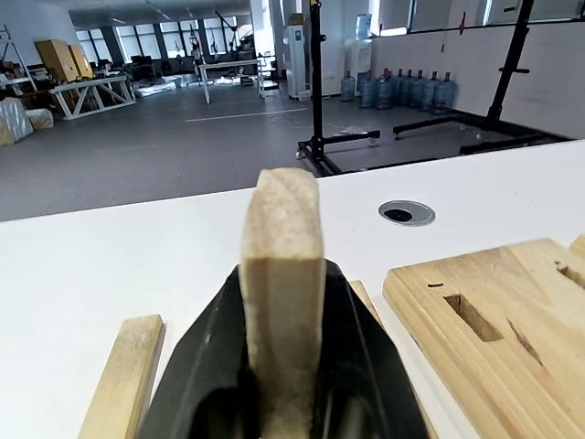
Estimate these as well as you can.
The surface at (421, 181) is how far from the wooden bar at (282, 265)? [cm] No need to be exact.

around 36 cm

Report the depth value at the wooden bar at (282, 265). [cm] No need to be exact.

around 5 cm

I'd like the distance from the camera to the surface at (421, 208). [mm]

around 305 mm

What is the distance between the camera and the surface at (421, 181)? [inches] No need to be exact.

around 14 in

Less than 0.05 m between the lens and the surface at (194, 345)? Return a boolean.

false

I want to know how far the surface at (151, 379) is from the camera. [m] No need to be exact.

around 0.16 m

